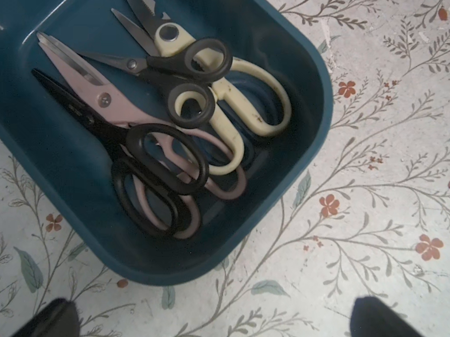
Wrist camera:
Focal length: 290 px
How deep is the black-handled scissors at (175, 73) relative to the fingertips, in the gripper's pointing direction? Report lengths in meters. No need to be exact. Around 0.15 meters forward.
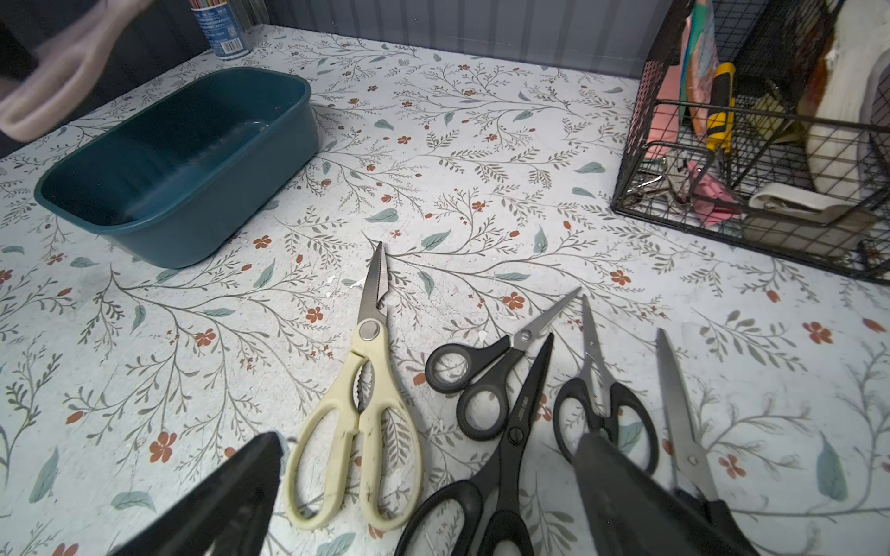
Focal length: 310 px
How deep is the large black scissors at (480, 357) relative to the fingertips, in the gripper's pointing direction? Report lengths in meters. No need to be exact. Around 0.11 meters forward.
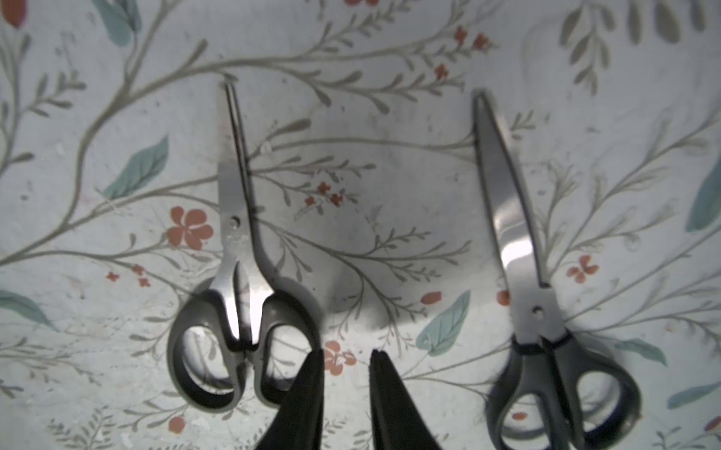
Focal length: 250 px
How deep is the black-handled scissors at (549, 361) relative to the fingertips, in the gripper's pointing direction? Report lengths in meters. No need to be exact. Around 0.01 meters forward.
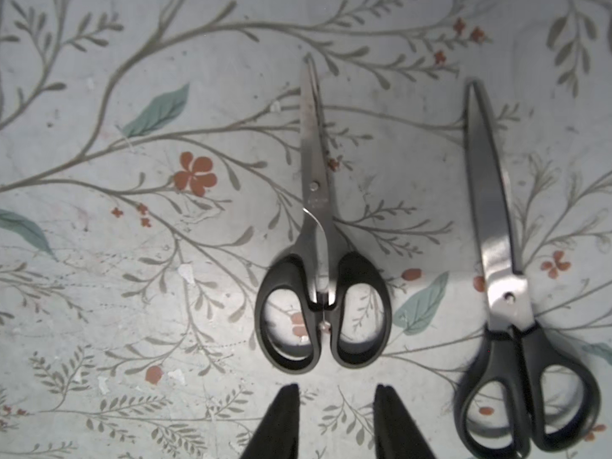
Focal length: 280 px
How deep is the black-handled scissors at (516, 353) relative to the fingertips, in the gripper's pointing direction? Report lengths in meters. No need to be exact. Around 0.03 meters forward.
